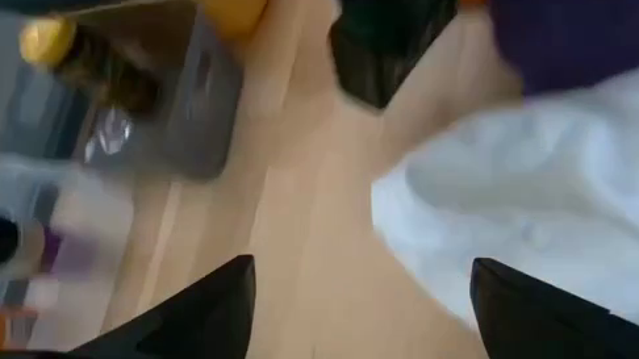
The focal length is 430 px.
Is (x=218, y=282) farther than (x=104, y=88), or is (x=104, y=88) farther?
(x=104, y=88)

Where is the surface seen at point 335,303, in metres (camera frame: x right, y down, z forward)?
(0.012, 0.089, 0.302)

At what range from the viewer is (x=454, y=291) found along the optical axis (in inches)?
9.94

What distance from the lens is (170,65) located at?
0.433 meters

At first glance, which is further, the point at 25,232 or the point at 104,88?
the point at 104,88

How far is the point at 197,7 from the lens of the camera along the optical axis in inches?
12.69

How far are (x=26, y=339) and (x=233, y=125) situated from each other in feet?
0.821

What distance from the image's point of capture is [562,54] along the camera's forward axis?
232mm

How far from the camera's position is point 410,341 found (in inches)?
10.90

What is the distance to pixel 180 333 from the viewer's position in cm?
6.4

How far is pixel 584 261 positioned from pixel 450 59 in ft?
0.591

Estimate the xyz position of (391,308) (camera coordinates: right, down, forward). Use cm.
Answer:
(4.9, 8.8, 28.8)

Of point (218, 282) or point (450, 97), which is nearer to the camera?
point (218, 282)

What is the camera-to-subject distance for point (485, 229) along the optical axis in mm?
221

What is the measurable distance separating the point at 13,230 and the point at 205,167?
5.82 inches

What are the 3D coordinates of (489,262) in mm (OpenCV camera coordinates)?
(41, 20, 101)

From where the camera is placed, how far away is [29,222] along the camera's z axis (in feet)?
1.064

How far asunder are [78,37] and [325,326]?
29.7 centimetres

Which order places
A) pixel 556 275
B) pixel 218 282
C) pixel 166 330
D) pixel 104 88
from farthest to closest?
1. pixel 104 88
2. pixel 556 275
3. pixel 218 282
4. pixel 166 330

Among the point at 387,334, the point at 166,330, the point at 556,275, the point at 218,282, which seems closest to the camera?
the point at 166,330

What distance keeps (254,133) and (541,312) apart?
31.9cm

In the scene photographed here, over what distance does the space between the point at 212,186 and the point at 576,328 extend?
0.334 metres

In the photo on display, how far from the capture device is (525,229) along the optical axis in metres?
0.215
